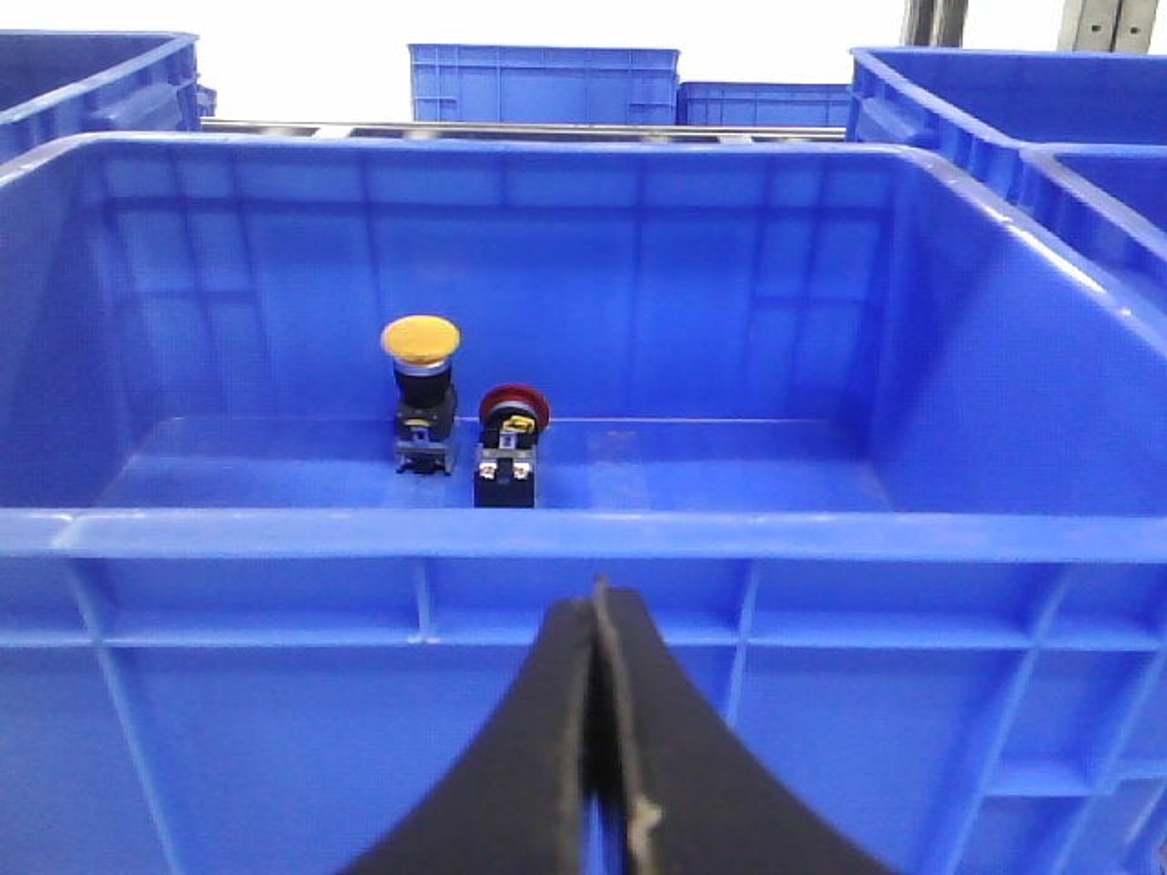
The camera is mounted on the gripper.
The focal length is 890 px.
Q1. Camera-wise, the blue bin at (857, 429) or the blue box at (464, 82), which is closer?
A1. Pretty sure it's the blue bin.

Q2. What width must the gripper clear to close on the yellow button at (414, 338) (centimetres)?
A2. I'd say 3.6 cm.

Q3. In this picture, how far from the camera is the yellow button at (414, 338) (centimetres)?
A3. Its depth is about 42.4 cm.

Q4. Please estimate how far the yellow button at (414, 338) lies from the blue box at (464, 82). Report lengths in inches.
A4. The distance is about 29.1 in.

